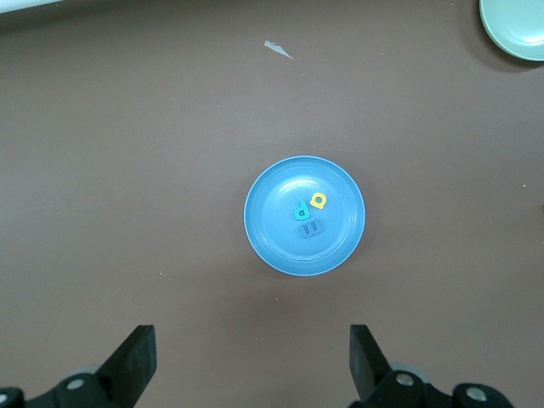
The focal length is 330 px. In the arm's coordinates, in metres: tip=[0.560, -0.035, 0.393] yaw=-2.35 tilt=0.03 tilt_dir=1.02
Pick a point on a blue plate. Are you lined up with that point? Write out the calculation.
Blue plate: at (304, 204)
Where the gripper would land: (274, 222)
Error right in the picture ≈ 0.051 m
Error up in the picture ≈ 0.031 m
Picture right, in the arm's axes = (cos(yaw), sin(yaw)) = (cos(-2.35), sin(-2.35)) = (-0.703, -0.711)
Picture up, in the arm's axes = (-sin(yaw), cos(yaw)) = (0.711, -0.703)
Move = error right · picture right + error up · picture up = 0.051 · (-0.703, -0.711) + 0.031 · (0.711, -0.703) = (-0.014, -0.058) m
Target = tip + move = (0.560, -0.035) + (-0.014, -0.058) = (0.546, -0.093) m
Distance to move = √((-0.014)² + (-0.058)²) = 0.060 m
Lined up (within 0.02 m)? 0.060 ≥ 0.02, so no
